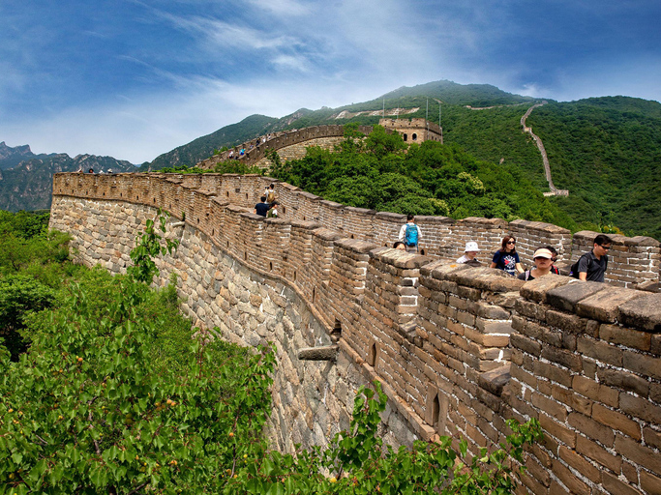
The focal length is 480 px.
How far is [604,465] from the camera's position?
6.49 ft

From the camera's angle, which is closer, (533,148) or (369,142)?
(369,142)

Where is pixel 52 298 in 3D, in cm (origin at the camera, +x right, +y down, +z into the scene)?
(-839, 154, 1474)

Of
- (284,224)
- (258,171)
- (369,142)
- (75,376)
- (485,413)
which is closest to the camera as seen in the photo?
(485,413)

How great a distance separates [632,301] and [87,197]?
2137 cm

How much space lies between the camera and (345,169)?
2372cm

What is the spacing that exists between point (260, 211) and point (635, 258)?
712 centimetres

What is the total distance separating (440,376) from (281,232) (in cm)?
574

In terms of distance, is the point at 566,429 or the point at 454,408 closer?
the point at 566,429

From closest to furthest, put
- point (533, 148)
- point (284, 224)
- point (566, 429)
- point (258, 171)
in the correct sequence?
1. point (566, 429)
2. point (284, 224)
3. point (258, 171)
4. point (533, 148)

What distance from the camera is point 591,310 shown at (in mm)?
2021

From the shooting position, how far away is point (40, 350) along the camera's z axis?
4561 millimetres

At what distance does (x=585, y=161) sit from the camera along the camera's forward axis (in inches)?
2601

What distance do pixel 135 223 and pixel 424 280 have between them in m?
15.8

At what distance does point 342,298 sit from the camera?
5.68 metres

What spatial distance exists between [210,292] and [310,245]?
228 inches

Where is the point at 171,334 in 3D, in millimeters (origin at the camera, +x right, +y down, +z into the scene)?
(-3811, 2105, 11655)

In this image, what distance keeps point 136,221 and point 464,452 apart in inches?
668

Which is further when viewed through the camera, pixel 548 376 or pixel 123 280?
pixel 123 280

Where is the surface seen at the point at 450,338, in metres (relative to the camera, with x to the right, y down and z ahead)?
(0.83, 0.63, 3.32)

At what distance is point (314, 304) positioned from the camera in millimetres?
6961

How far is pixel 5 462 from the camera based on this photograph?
9.85 feet

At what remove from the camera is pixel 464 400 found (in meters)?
3.15
